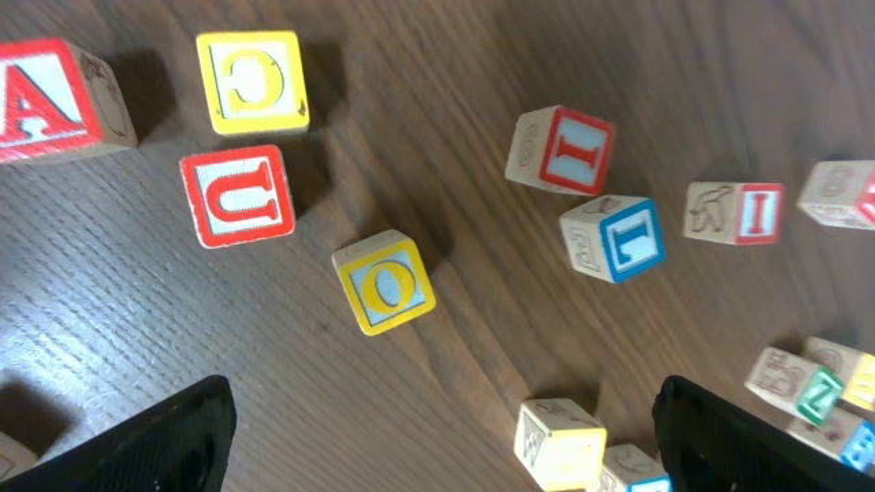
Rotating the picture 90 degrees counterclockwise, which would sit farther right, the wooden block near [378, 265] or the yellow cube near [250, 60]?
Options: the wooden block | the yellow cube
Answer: the wooden block
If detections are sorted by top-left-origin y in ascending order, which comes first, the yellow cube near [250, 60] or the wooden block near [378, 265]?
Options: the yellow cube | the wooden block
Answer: the yellow cube
